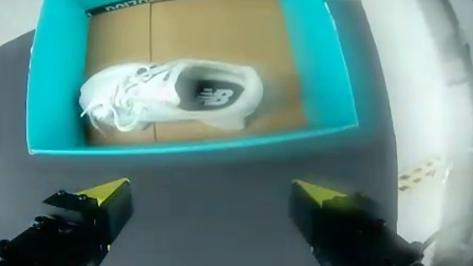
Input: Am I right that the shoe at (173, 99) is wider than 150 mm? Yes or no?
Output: no
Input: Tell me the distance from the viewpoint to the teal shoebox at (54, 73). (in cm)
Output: Estimated at 28 cm.
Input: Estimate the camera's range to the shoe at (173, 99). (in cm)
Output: Its depth is about 25 cm.
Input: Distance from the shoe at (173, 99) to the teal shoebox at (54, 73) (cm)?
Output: Around 21 cm.
